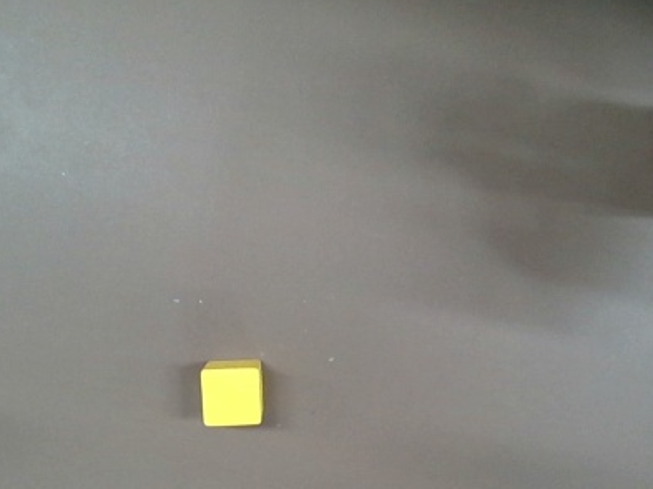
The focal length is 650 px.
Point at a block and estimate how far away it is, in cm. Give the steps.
Pixel: (231, 396)
Opposite edges: (232, 361), (232, 426)
Size in pixels = 426 - 361 = 65 px
Real size ≈ 5.6 cm
Depth = focal length * real size / size in pixels = 650 * 5.6 / 65 = 56.0 cm
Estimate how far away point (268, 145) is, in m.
0.575
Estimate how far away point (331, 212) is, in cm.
58.4
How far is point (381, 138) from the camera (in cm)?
57.7
